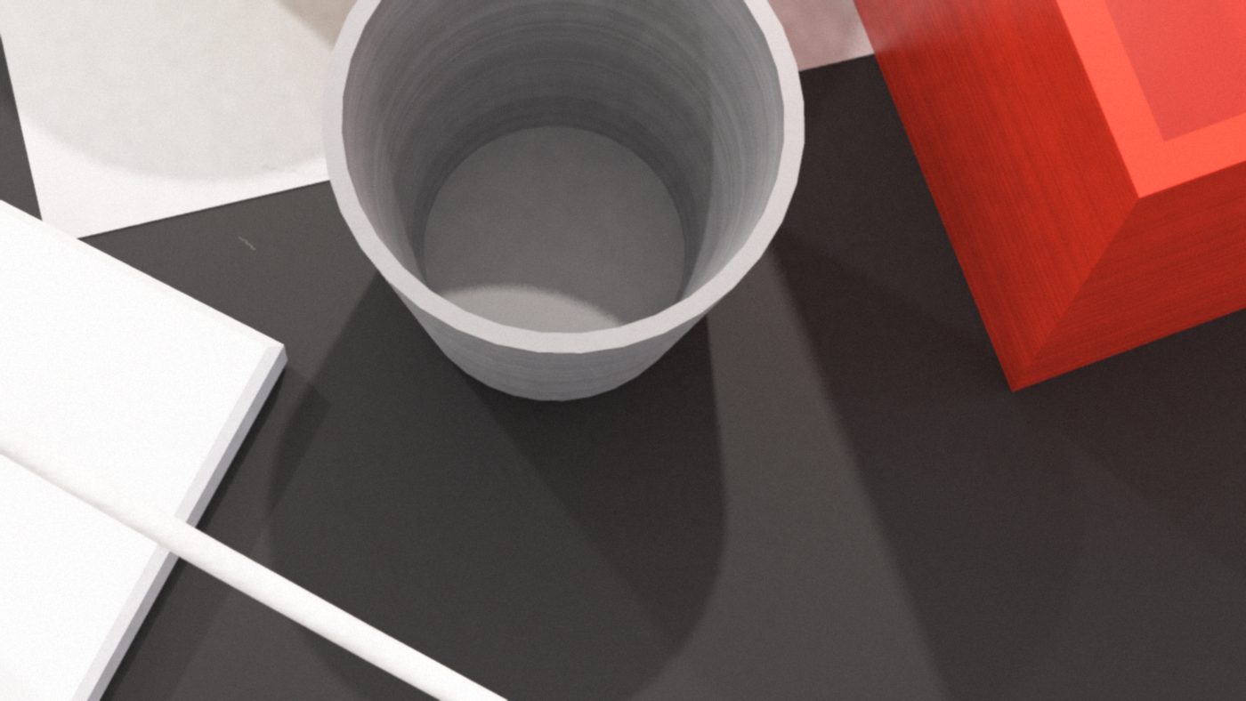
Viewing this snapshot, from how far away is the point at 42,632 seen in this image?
1.855ft

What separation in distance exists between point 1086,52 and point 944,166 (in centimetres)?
10.4

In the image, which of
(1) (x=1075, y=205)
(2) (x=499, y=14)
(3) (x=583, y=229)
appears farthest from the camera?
(3) (x=583, y=229)

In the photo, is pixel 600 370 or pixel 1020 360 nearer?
pixel 600 370

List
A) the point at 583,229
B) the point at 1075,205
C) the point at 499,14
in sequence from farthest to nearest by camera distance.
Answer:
the point at 583,229 → the point at 499,14 → the point at 1075,205

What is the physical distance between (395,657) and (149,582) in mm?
168

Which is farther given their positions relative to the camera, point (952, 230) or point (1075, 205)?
point (952, 230)

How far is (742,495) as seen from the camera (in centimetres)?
59.0

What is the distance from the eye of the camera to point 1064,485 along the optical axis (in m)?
0.593

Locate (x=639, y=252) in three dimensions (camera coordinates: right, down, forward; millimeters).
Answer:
(3, -17, 595)

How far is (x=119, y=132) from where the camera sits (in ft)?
1.970

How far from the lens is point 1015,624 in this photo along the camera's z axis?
23.11 inches

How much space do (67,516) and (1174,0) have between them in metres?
0.211

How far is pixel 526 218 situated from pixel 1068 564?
4.30 inches

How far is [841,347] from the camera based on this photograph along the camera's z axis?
0.597m

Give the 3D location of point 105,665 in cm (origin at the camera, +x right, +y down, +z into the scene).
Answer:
(-8.4, 5.1, 56.6)

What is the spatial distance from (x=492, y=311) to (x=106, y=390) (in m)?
0.067

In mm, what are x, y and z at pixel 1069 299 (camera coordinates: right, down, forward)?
(69, -8, 536)

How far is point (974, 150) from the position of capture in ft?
1.844

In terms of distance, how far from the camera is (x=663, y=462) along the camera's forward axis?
59.1cm

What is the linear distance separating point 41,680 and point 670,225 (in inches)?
5.15

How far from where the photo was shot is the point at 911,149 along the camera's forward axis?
60.6 centimetres
